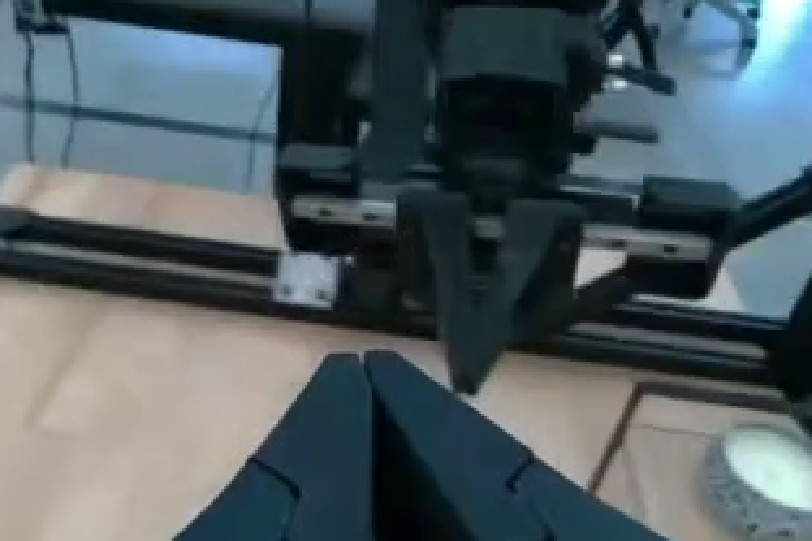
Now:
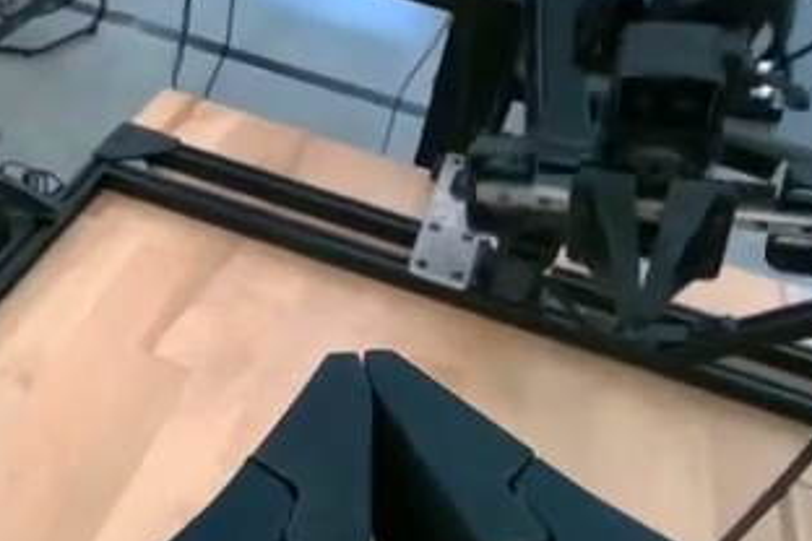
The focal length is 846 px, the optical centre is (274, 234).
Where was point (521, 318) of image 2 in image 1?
[386, 324]
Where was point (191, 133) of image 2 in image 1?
[46, 203]
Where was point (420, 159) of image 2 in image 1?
[275, 190]
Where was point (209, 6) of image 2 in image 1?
[51, 74]
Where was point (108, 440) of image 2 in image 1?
[4, 521]
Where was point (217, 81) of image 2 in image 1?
[72, 146]
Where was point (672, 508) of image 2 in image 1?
hidden
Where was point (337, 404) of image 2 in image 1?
on the gripper
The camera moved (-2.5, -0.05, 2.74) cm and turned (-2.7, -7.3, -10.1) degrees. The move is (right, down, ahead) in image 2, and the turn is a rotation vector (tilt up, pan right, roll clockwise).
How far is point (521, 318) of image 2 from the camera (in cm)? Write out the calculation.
Same point in image 1: (386, 324)
Lens distortion: small
Corrected for the turn = (386, 324) rotated by (2.7, 7.3, 10.1) degrees = (482, 314)
Disparity in x = 482 - 521 = -39 px
Pixels from centre = 482 - 274 = 208 px
Depth = (focal length * move right - pixels from centre * move ahead) / disparity = (846 * (-2.5) - 208 * 2.74) / (-39) = (-2115 - 569.92) / (-39) = -2684.92 / (-39) = 68.8 cm
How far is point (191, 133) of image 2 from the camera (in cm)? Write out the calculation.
Same point in image 1: (46, 203)
Lens distortion: small
Corrected for the turn = (46, 203) rotated by (2.7, 7.3, 10.1) degrees = (169, 135)
Disparity in x = 169 - 191 = -22 px
Pixels from centre = 169 - 274 = -105 px
Depth = (focal length * move right - pixels from centre * move ahead) / disparity = (846 * (-2.5) - (-105) * 2.74) / (-22) = (-2115 - (-287.7)) / (-22) = -1827.3 / (-22) = 83.1 cm
